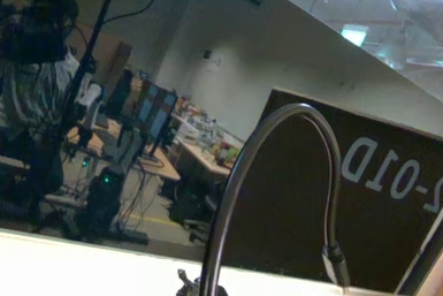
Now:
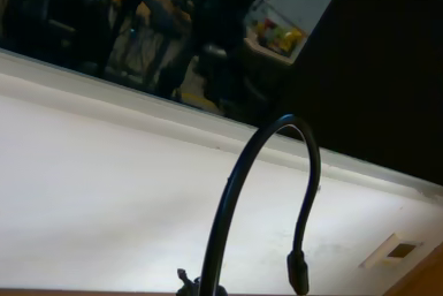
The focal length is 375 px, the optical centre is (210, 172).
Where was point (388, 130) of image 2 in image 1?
[296, 241]
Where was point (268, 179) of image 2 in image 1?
out of view
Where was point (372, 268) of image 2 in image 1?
out of view
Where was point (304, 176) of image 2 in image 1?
out of view
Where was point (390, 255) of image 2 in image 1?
out of view
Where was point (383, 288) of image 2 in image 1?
out of view
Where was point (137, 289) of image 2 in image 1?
out of view
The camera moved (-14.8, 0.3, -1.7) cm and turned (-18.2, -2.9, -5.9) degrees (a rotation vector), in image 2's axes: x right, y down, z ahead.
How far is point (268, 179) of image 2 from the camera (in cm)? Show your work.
Same point in image 1: out of view, so can't triangulate
Depth by eye: about 64.5 cm
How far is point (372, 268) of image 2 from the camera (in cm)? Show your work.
Same point in image 1: out of view, so can't triangulate
Depth by eye: about 98.4 cm
